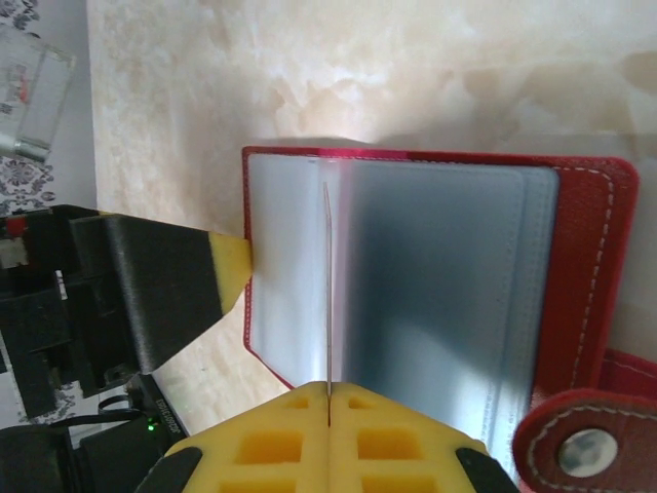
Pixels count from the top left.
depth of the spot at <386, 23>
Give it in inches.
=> 4.9 inches.
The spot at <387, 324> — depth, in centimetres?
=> 11.9 centimetres.
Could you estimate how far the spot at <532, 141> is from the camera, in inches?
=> 3.8 inches.
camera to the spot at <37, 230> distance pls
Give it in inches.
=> 5.7 inches.
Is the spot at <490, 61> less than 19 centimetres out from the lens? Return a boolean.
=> True
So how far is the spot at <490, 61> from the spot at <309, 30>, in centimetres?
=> 7.9 centimetres.
